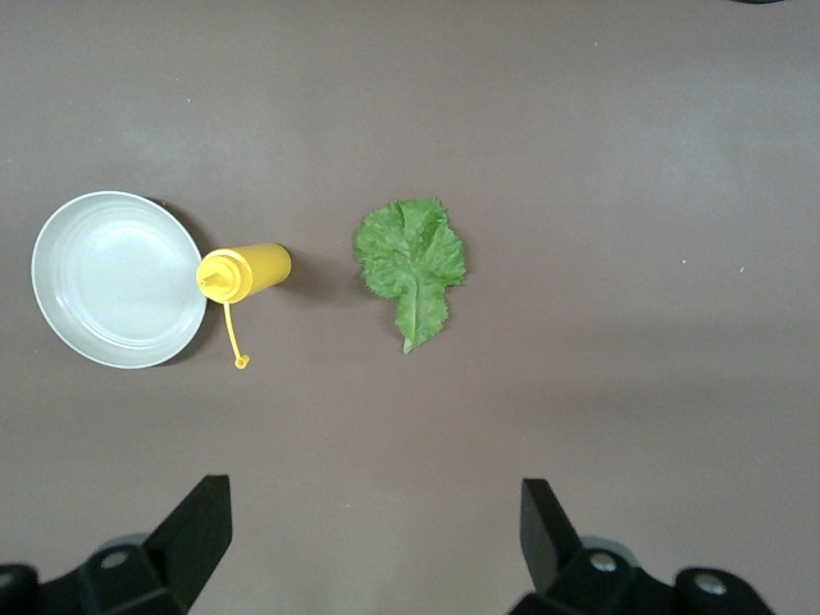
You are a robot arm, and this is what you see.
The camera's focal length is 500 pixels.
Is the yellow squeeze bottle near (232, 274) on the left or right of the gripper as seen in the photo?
left
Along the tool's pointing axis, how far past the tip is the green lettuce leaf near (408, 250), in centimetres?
around 38.8 cm
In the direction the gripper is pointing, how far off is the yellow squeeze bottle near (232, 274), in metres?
around 0.261 m
